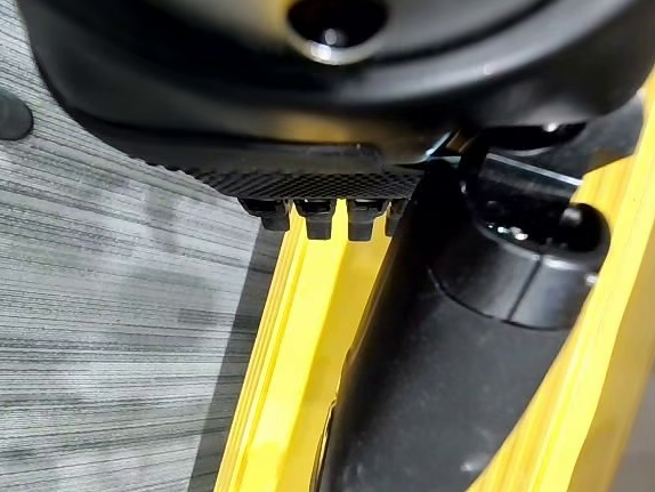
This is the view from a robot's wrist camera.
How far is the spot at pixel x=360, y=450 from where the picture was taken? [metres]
It's roughly 0.087 metres from the lens.

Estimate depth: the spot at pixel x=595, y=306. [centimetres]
25.6 centimetres or so.

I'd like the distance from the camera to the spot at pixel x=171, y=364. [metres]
It's roughly 0.617 metres from the lens.

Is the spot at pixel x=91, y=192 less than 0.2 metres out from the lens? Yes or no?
No

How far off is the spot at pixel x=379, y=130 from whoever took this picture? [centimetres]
5.5 centimetres from the camera.

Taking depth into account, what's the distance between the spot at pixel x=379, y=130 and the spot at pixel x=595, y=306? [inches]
About 11.5 inches, straight-line.

